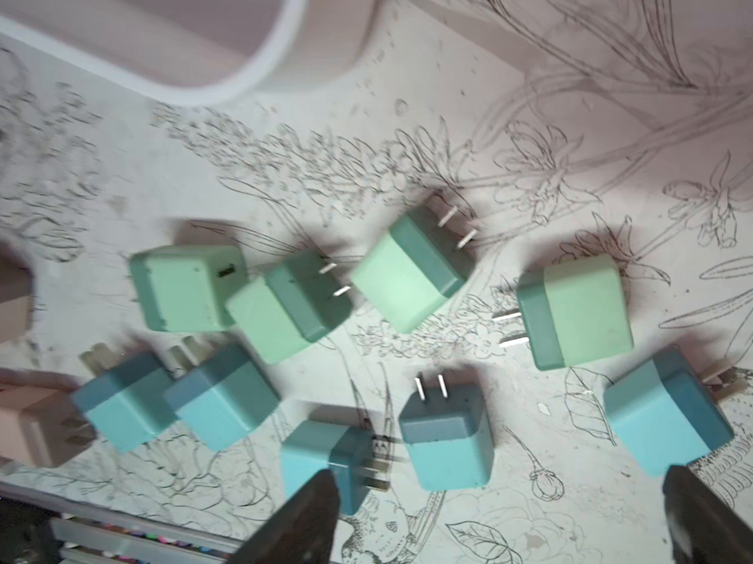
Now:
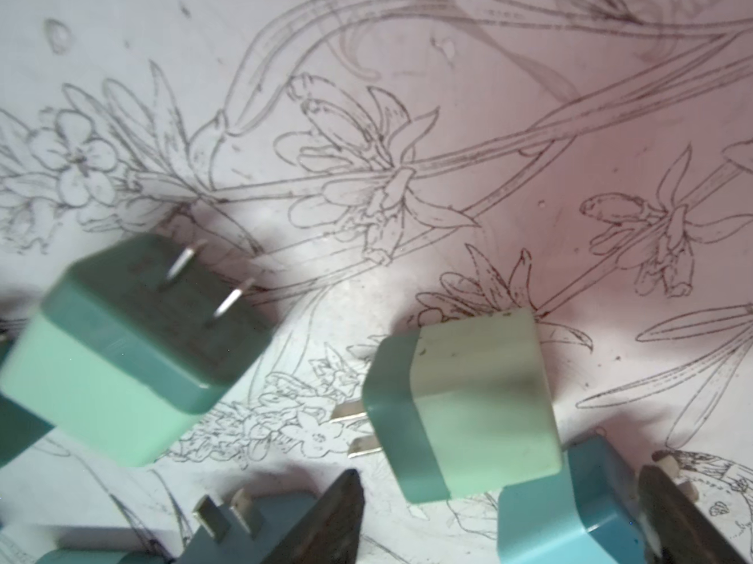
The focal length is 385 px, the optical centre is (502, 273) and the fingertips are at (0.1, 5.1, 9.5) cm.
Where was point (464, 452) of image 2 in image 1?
[574, 330]
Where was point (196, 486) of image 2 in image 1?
[404, 376]
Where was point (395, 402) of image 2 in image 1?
[536, 297]
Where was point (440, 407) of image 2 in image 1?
[561, 297]
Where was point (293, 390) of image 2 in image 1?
[477, 307]
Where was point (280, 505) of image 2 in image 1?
[458, 389]
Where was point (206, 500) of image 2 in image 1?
[420, 374]
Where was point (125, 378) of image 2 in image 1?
[418, 273]
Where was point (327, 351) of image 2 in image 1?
[501, 281]
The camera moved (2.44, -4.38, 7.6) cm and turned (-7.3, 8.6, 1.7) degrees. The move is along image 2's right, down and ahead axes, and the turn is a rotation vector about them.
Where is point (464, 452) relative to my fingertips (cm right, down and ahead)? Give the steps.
Same point in image 1: (574, 330)
Lens distortion: small
With the camera's turn undone = (574, 330) rotated by (7.3, -8.6, -1.7) degrees = (516, 279)
Shift in y = 279 − 452 = -173 px
Pixels from centre = 279 − 273 = 6 px
Depth = (focal length × move down − pixels from centre × move ahead) ÷ shift = (385 × (-4.38) − 6 × 7.6) ÷ (-173) = (-1686.3 − 45.6) ÷ (-173) = -1731.9 ÷ (-173) = 10.0 cm
Right of the camera ≈ -1.0 cm
Down from the camera ≈ 4.4 cm
Offset = (right, down, depth) − fingertips = (-1.0, 4.4, 10.0) − (0.1, 5.1, 9.5) = (-1.1, -0.7, 0.5) cm
Is that point where the fingertips would close? maybe
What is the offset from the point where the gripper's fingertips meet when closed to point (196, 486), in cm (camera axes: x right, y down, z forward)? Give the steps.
Same point in image 1: (404, 376)
Lens distortion: small
With the camera's turn undone = (404, 376) rotated by (7.3, -8.6, -1.7) degrees = (346, 332)
Shift in y = 332 − 486 = -154 px
Pixels from centre = 332 − 273 = 59 px
Depth = (focal length × move down − pixels from centre × move ahead) ÷ shift = (385 × (-4.38) − 59 × 7.6) ÷ (-154) = (-1686.3 − 448.4) ÷ (-154) = -2134.7 ÷ (-154) = 13.9 cm
Right of the camera ≈ -11.0 cm
Down from the camera ≈ 7.2 cm
Offset = (right, down, depth) − fingertips = (-11.0, 7.2, 13.9) − (0.1, 5.1, 9.5) = (-11.1, 2.1, 4.4) cm
Is that point where the fingertips would close? no
